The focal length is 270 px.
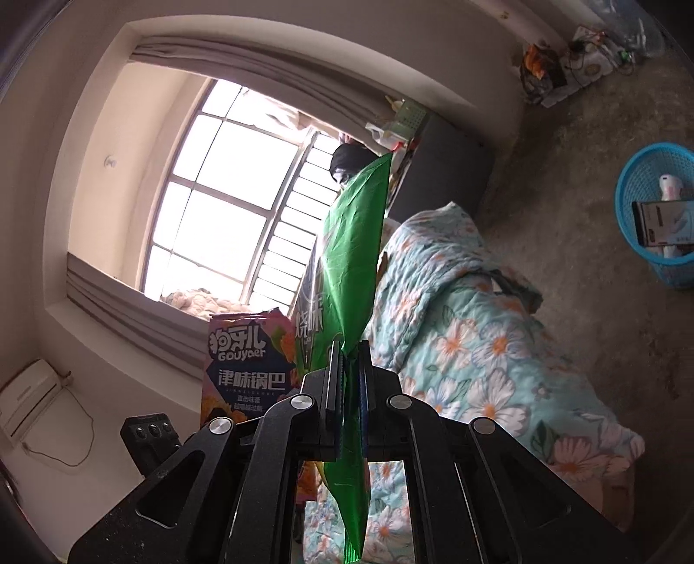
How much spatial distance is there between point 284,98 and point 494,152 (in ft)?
3.740

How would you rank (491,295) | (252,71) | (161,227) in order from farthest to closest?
(161,227) → (252,71) → (491,295)

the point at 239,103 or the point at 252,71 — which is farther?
the point at 239,103

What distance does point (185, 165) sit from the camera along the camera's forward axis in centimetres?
225.7

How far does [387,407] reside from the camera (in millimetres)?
74

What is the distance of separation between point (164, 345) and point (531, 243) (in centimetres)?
208.3

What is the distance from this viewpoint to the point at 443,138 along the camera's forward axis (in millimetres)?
1055

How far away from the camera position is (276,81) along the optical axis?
1098 millimetres

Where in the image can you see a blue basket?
(653,217)

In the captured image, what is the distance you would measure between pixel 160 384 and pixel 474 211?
2.072 m

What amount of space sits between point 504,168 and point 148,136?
126.11 inches

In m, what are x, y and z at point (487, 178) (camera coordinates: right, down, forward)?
(0.657, -0.528, 1.121)

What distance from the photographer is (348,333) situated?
10.3cm

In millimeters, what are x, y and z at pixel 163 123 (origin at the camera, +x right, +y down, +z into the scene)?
(-2118, -1806, 1990)

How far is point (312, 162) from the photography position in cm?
228.5

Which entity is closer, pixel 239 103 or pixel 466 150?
pixel 466 150

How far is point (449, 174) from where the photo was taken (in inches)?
43.30

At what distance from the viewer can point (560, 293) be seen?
584mm
